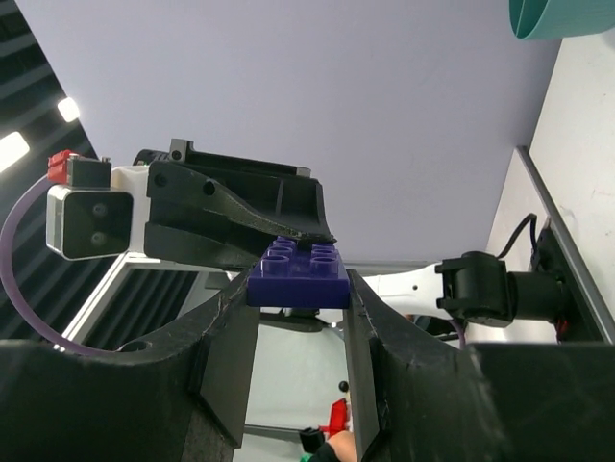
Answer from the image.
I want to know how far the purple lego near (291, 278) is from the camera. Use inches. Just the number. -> 4.5
